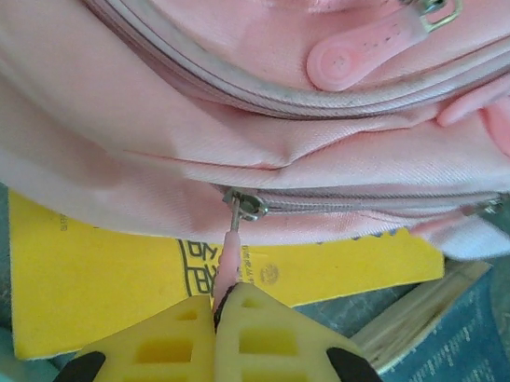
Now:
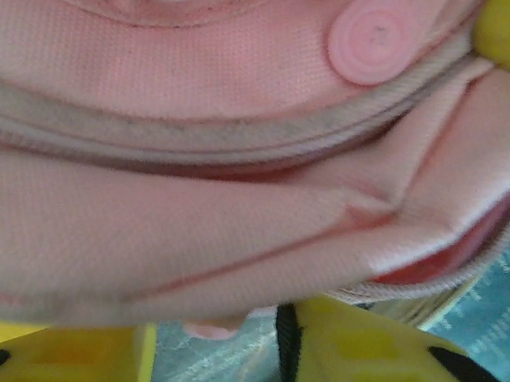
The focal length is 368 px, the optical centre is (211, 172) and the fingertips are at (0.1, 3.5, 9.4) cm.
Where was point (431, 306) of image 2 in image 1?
[399, 346]
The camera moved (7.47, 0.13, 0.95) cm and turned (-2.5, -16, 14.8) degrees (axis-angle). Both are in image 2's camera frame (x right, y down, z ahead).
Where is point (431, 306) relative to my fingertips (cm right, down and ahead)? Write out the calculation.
In image 1: (399, 346)
Lens distortion: small
With the camera's turn undone = (399, 346) rotated by (2.5, 16, -14.8) degrees = (598, 285)
Shift in x = 598 − 431 = 167 px
Pixels from centre = 598 − 211 = 387 px
Depth = (focal length × move right − pixels from centre × move ahead) / shift = (368 × 7.47 − 387 × 0.95) / 167 = (2748.96 − 367.65) / 167 = 2381.31 / 167 = 14.3 cm
Right of the camera = (x − centre x) × depth / focal length = (431 − 211) × 14.3 / 368 = 8.5 cm
Down from the camera = (y − centre y) × depth / focal length = (306 − 172) × 14.3 / 368 = 5.2 cm
Offset = (right, down, depth) − fingertips = (8.5, 5.2, 14.3) − (0.1, 3.5, 9.4) = (8.4, 1.7, 4.9) cm
Would closing now pinch that exact spot? no
